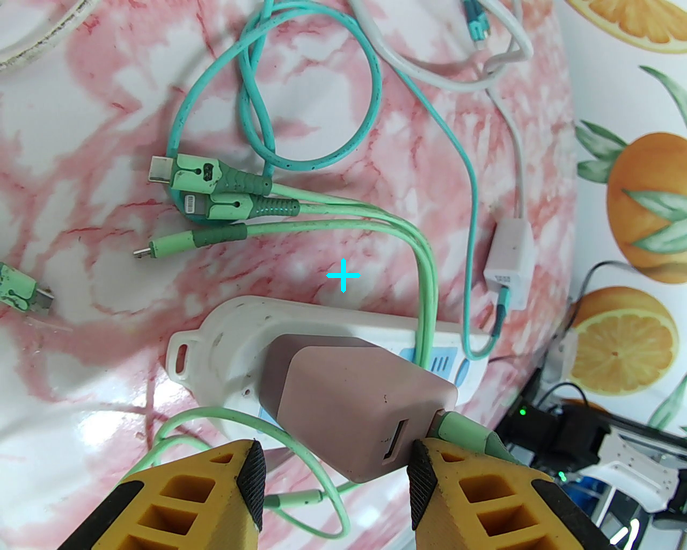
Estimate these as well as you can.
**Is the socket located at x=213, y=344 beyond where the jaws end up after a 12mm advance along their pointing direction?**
yes

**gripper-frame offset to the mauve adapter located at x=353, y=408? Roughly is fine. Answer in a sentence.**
Shift 9mm right, 23mm up and 8mm back.

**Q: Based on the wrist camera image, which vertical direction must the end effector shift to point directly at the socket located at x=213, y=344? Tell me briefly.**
Up, in its own frame.

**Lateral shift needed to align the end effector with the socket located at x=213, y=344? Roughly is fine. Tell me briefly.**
Roughly 31mm left.

